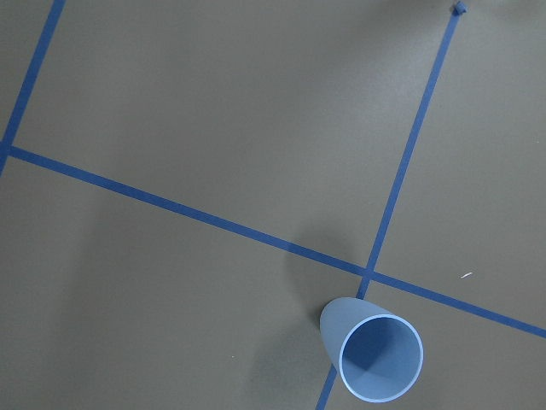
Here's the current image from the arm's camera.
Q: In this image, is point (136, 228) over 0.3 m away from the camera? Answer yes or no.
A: Yes
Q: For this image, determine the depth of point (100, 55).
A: 0.396 m
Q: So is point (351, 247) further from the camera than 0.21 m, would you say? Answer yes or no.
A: Yes
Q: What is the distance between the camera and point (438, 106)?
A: 0.459 m
